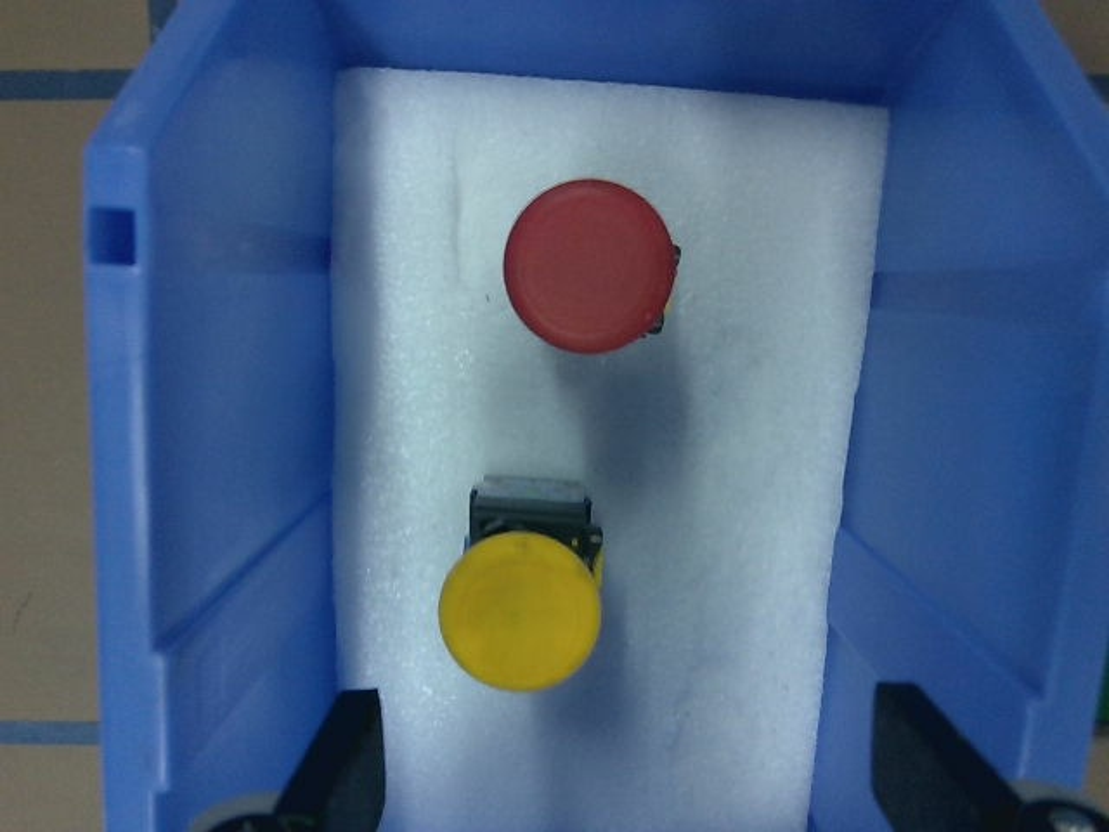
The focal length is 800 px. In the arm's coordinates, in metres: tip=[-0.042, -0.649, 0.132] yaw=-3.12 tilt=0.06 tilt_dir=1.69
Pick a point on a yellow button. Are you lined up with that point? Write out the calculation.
Yellow button: pixel (522, 611)
Going straight down, the gripper lands at: (608, 628)
Gap right in the image ≈ -0.021 m
Gap up in the image ≈ 0.005 m
Image right, in the arm's axes = (cos(yaw), sin(yaw)) = (cos(-3.12), sin(-3.12)) = (-1.000, -0.022)
Image up, in the arm's axes = (-sin(yaw), cos(yaw)) = (0.022, -1.000)
Move = gap right * image right + gap up * image up = -0.021 * (-1.000, -0.022) + 0.005 * (0.022, -1.000) = (0.021, -0.005) m
Target = tip + move = (-0.042, -0.649) + (0.021, -0.005) = (-0.021, -0.654) m
Distance to move = sqrt(0.021^2 + (-0.005)^2) = 0.022 m
Lined up (within 0.02 m)? 0.022 >= 0.02, so no
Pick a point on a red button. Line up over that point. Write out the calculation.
Red button: pixel (588, 264)
Going straight down, the gripper lands at: (608, 628)
Gap right in the image ≈ -0.005 m
Gap up in the image ≈ 0.088 m
Image right, in the arm's axes = (cos(yaw), sin(yaw)) = (cos(-3.12), sin(-3.12)) = (-1.000, -0.022)
Image up, in the arm's axes = (-sin(yaw), cos(yaw)) = (0.022, -1.000)
Move = gap right * image right + gap up * image up = -0.005 * (-1.000, -0.022) + 0.088 * (0.022, -1.000) = (0.007, -0.088) m
Target = tip + move = (-0.042, -0.649) + (0.007, -0.088) = (-0.035, -0.737) m
Distance to move = sqrt(0.007^2 + (-0.088)^2) = 0.088 m
Already lined up (within 0.02 m)? 0.088 >= 0.02, so no
